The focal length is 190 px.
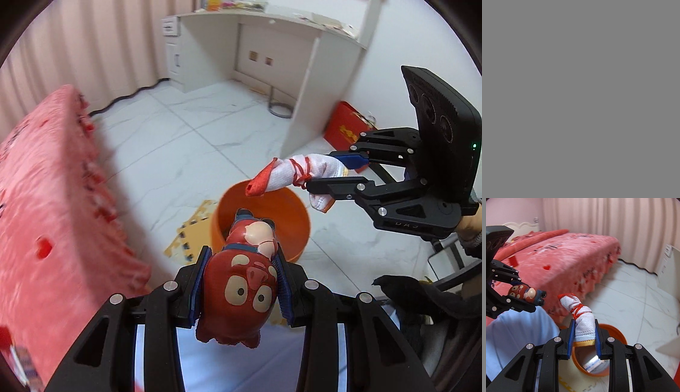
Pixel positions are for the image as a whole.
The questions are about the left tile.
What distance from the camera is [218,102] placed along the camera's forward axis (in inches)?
48.60

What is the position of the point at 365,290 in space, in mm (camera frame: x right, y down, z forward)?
(578, 379, 646)

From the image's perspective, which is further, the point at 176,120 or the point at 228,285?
the point at 176,120

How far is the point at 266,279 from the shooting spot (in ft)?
0.270

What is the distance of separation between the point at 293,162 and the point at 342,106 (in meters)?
1.069

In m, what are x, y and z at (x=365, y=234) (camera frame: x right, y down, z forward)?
(0.639, 0.135, 0.782)

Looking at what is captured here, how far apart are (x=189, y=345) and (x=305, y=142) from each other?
3.720 feet

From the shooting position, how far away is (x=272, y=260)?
0.099 m

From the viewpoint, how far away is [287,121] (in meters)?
1.173

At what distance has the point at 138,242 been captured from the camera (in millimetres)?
689

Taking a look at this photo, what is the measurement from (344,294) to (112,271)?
82.6cm

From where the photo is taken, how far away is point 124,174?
33.52 inches

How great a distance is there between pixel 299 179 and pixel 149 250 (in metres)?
0.700

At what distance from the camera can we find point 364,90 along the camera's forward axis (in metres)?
0.743

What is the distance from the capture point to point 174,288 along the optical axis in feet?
0.243

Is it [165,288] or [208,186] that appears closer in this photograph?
[165,288]

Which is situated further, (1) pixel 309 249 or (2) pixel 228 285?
(1) pixel 309 249
